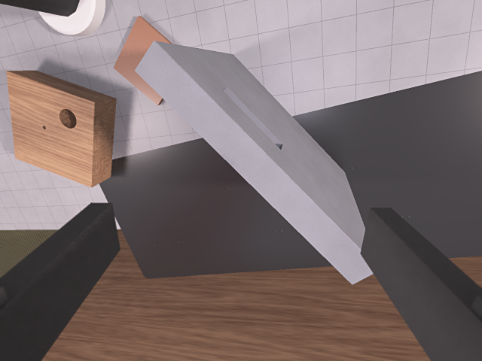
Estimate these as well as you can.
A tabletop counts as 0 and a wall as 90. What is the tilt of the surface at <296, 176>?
90 deg
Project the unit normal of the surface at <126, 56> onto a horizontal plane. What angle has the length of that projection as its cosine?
90 deg
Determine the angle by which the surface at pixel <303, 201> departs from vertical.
90 deg
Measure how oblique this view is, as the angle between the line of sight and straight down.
26 deg
